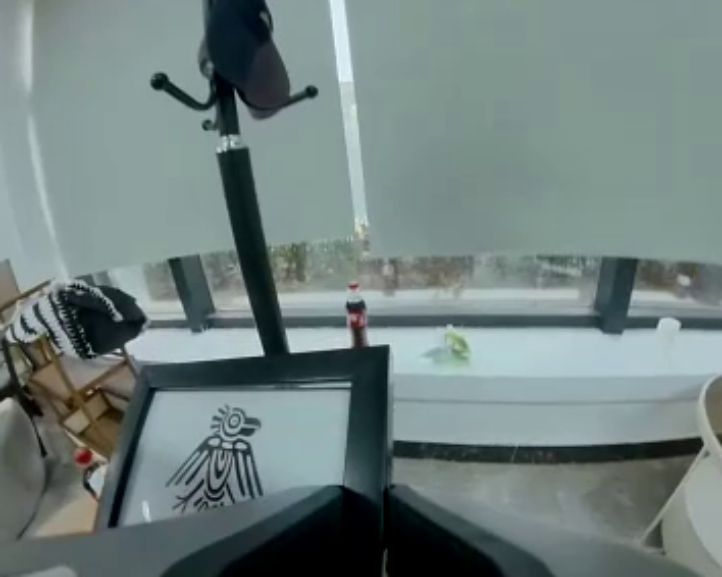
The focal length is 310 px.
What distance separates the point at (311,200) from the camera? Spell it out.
thirty-eight inches
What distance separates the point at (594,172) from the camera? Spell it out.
twenty-eight inches
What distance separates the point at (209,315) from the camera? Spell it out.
fifty-five inches
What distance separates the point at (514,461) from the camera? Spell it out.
thirty-four inches
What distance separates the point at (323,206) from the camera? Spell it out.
thirty-eight inches
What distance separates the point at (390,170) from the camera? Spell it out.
thirty-four inches
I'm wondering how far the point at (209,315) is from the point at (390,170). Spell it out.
forty-two inches
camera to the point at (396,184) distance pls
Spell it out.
thirty-five inches
